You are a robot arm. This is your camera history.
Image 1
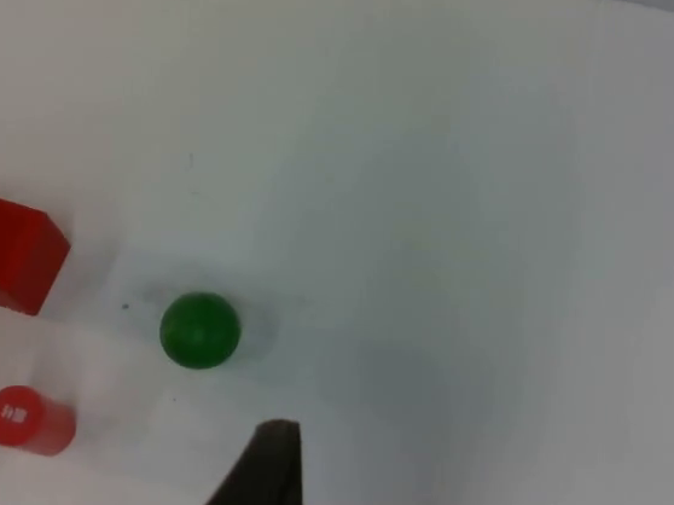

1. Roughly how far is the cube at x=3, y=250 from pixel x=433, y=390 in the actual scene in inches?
9.9
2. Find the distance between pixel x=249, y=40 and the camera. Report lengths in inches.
20.6
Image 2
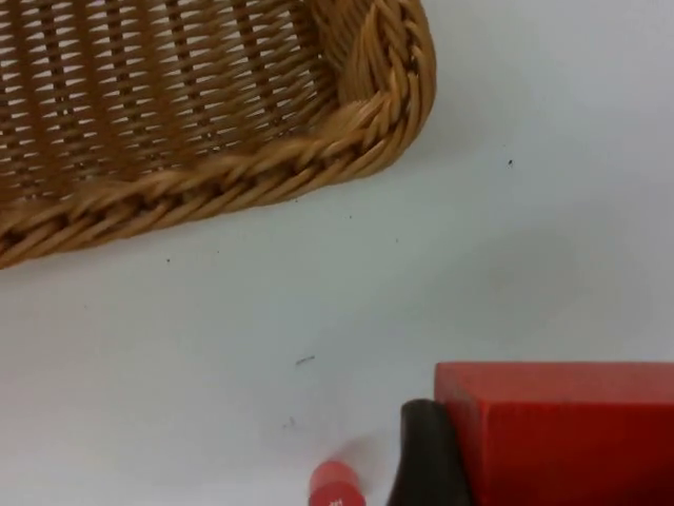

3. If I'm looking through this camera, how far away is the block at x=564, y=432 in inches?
3.3
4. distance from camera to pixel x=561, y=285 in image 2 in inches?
15.5
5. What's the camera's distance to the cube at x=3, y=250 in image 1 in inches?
15.5
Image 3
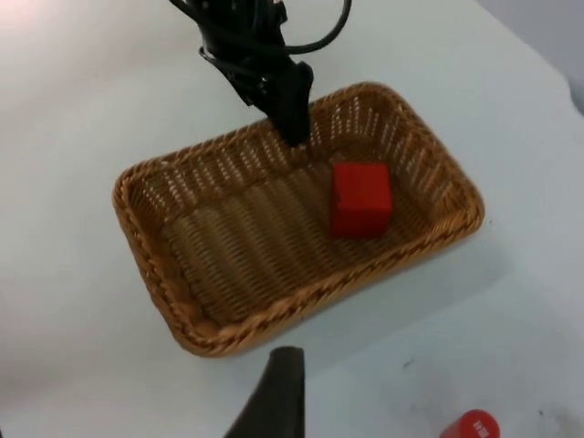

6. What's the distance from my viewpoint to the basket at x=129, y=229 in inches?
18.3
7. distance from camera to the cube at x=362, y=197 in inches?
19.2
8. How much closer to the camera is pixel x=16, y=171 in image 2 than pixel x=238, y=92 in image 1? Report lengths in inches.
5.2
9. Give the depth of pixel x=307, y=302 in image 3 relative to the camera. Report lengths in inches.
17.5
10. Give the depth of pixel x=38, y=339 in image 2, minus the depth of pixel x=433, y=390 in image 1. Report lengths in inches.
-2.5
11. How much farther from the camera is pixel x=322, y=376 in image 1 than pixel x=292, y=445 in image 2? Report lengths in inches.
2.4
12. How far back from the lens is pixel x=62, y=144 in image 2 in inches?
14.9
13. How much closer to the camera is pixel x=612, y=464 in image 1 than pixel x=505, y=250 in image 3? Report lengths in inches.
4.9
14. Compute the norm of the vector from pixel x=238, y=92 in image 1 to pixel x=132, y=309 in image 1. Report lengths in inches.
6.6
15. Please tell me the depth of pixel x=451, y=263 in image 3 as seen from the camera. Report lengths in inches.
21.1
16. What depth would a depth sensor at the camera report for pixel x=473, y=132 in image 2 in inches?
16.0
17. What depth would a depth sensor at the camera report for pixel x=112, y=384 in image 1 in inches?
16.6
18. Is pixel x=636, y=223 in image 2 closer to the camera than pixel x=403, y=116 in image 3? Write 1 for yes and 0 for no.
1
